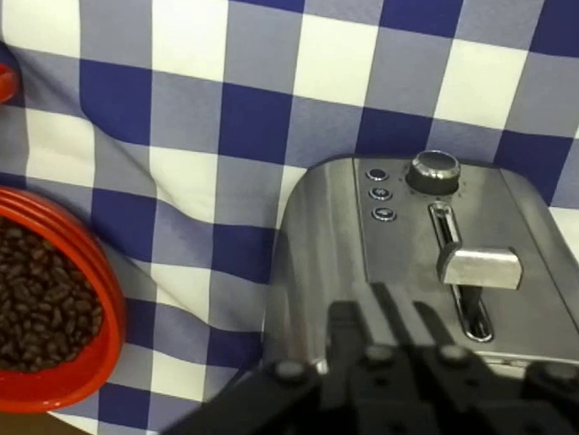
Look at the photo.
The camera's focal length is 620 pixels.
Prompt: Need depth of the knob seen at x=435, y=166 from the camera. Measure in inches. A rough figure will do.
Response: approximately 12 inches

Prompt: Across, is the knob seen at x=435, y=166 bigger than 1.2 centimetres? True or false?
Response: true

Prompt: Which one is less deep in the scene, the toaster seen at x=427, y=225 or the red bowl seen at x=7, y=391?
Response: the toaster

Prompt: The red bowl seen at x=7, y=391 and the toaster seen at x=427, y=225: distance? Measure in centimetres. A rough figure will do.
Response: approximately 30 centimetres

